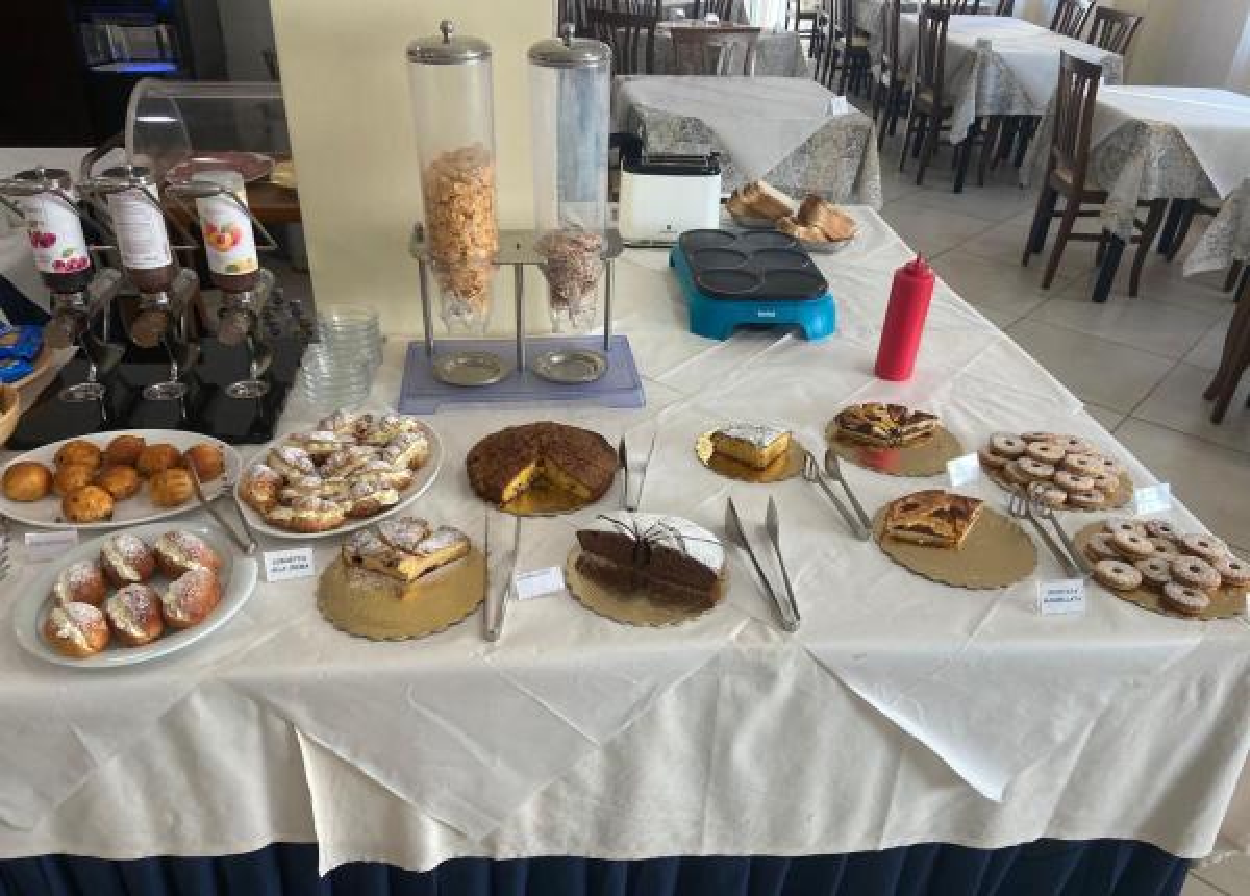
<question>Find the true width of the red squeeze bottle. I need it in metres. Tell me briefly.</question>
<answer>Approximately 0.06 m.</answer>
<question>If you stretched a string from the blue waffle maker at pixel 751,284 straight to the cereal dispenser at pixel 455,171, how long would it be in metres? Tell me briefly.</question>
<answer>Looks like 0.63 m.</answer>
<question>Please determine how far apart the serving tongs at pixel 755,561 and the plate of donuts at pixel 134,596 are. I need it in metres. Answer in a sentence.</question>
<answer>It's about 0.78 m.</answer>
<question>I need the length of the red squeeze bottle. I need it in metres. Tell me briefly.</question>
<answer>Around 0.21 m long.</answer>
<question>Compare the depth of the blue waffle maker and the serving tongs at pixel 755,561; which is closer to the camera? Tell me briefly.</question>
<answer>The serving tongs, I think.</answer>
